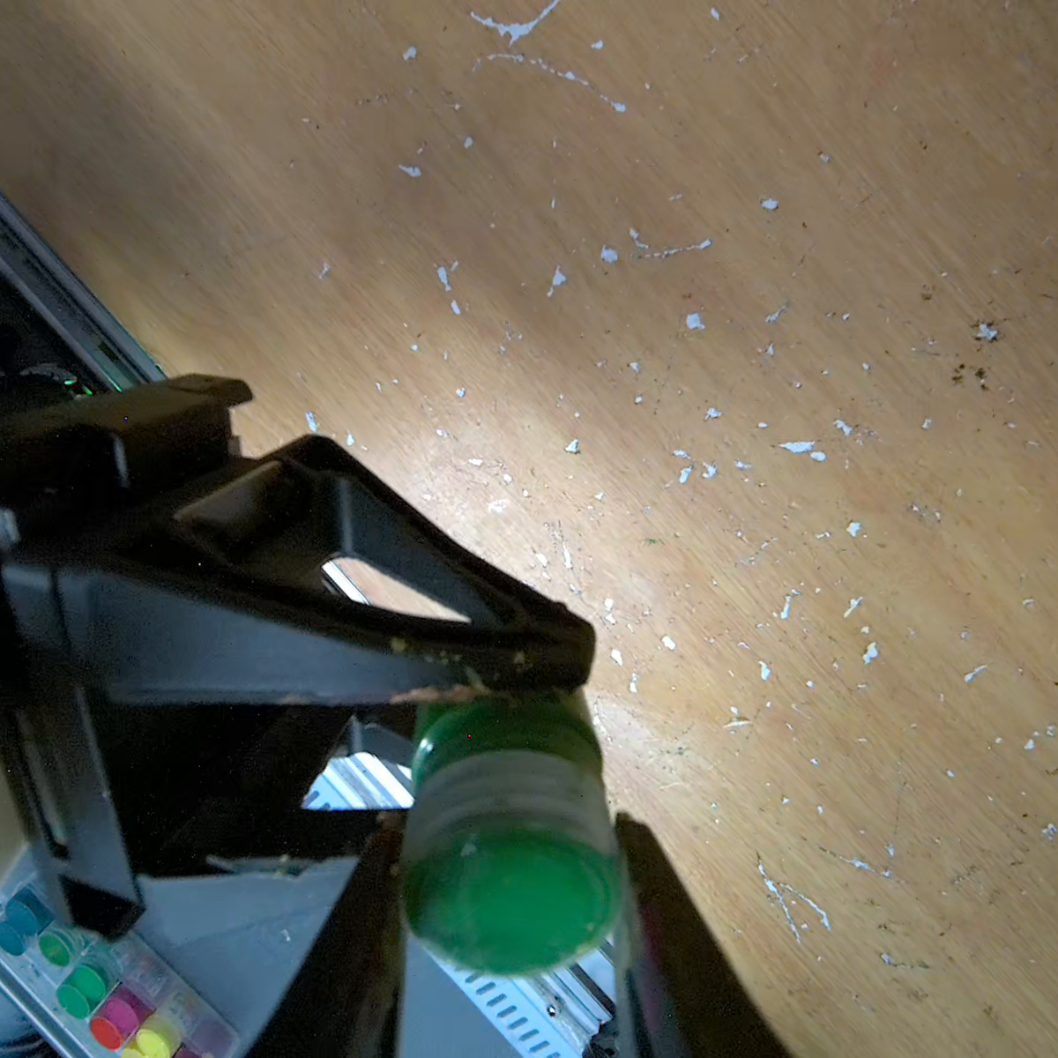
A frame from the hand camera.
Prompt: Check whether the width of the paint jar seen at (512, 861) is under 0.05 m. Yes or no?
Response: yes

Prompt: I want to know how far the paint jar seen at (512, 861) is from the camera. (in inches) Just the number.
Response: 3.0

